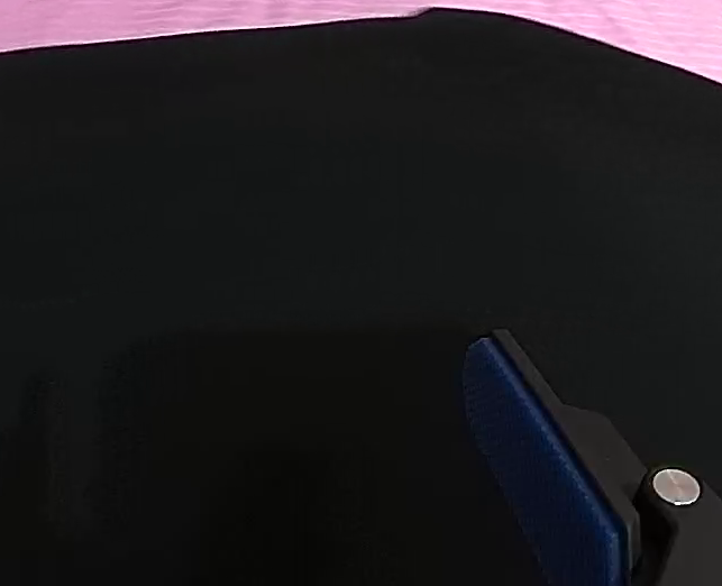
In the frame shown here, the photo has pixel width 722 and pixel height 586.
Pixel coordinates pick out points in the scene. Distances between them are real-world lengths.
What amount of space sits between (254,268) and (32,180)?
0.074 meters

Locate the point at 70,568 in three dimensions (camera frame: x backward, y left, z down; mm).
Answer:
(-140, 61, 65)

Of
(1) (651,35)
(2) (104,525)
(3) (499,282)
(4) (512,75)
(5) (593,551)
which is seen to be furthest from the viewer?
(1) (651,35)

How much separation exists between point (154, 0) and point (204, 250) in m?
0.143

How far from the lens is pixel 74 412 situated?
15.8 centimetres

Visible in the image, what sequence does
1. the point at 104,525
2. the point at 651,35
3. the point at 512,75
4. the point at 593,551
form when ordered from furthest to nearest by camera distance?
1. the point at 651,35
2. the point at 512,75
3. the point at 104,525
4. the point at 593,551

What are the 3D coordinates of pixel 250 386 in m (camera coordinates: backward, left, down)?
(-0.165, 0.026, 0.023)

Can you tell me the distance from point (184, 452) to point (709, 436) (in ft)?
0.428

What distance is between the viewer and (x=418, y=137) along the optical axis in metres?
0.198

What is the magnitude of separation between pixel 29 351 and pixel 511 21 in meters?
0.178

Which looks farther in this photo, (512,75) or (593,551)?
(512,75)

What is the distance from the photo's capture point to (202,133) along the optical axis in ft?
0.642

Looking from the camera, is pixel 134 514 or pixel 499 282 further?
pixel 499 282

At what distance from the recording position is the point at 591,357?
6.78 inches

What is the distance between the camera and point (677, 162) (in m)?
0.202

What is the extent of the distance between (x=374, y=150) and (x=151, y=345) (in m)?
0.082

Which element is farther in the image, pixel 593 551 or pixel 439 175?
pixel 439 175

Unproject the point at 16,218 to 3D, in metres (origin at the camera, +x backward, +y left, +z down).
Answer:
(-0.183, 0.099, -0.019)

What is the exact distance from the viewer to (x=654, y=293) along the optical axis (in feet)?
0.595

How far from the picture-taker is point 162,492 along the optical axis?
151 mm

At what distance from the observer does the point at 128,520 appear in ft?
0.483

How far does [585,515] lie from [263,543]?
84 mm

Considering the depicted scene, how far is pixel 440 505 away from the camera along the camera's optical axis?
6.02 inches
